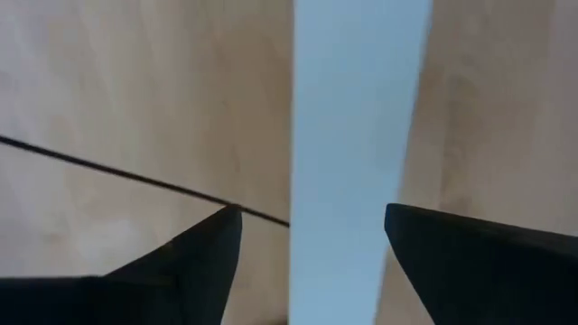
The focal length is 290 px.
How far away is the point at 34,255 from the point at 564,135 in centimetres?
41.6

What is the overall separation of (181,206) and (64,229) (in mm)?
119

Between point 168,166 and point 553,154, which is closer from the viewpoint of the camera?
point 553,154

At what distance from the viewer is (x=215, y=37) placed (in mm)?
162

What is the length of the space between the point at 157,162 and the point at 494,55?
0.21 m

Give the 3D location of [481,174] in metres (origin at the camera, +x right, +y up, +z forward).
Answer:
(0.113, -0.006, 0.171)

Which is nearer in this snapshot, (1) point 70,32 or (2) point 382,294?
(1) point 70,32

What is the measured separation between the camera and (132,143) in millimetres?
200

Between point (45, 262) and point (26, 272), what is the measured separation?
0.115ft

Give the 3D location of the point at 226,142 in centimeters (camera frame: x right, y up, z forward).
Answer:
(-4.1, 1.5, 18.6)

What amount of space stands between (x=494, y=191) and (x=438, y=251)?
0.13 metres

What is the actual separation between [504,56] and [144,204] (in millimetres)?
247

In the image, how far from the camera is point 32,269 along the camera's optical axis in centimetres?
28.3

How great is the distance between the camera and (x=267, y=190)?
201mm

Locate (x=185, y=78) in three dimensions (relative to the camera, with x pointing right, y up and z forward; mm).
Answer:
(-63, 52, 174)

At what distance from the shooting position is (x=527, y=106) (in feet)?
0.49

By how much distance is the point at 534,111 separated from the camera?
150 mm

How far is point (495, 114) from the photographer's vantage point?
0.509 ft

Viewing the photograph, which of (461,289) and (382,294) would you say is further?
(382,294)

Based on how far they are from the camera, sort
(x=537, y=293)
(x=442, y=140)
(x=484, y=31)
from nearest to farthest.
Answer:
(x=537, y=293) < (x=484, y=31) < (x=442, y=140)

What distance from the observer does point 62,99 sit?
0.20 metres

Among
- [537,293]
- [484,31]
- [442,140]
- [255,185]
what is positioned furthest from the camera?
[255,185]

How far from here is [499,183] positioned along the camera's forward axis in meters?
0.17
